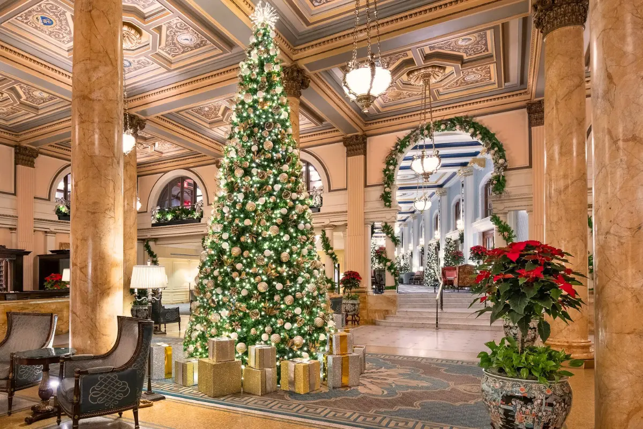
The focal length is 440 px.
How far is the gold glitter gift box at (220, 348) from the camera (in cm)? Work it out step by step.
Endpoints: (208, 349), (234, 349)
Actual size ≈ 29.0 cm
Apparent size = 234 − 208 = 26 px
Depth = focal length × actual size ÷ apparent size = 440 × 29.0 ÷ 26 = 490.8 cm
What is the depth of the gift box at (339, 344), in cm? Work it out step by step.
Endpoints: (327, 343), (353, 343)
Actual size ≈ 30.1 cm
Apparent size = 353 − 327 = 26 px
Depth = focal length × actual size ÷ apparent size = 440 × 30.1 ÷ 26 = 509.4 cm
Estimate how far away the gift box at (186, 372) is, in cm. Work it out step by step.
Endpoints: (186, 359), (186, 386)
Actual size ≈ 32.0 cm
Apparent size = 386 − 359 = 27 px
Depth = focal length × actual size ÷ apparent size = 440 × 32.0 ÷ 27 = 521.5 cm
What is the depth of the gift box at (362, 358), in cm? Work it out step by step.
Endpoints: (360, 345), (360, 374)
Actual size ≈ 37.8 cm
Apparent size = 374 − 345 = 29 px
Depth = focal length × actual size ÷ apparent size = 440 × 37.8 ÷ 29 = 573.5 cm
